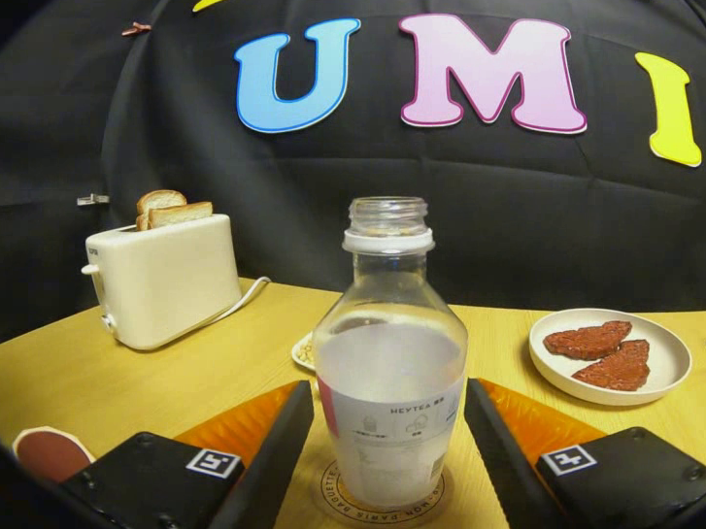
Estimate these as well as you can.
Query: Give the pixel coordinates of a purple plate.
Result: I can't see the purple plate here.
Query: Depth estimate for the toaster, please. (in cm)
Result: Approximately 35.1 centimeters.
Query: Estimate the camera's range to the plate near (609, 357). (in cm)
Result: Approximately 22.6 centimeters.
Query: In three-dimensional space, how far apart are the surface at (344, 196) and the surface at (173, 87) in cm?
Result: Approximately 67.4 centimeters.
Query: What's the z-distance of the surface at (227, 65) from the camera in cm?
Result: Approximately 59.9 centimeters.
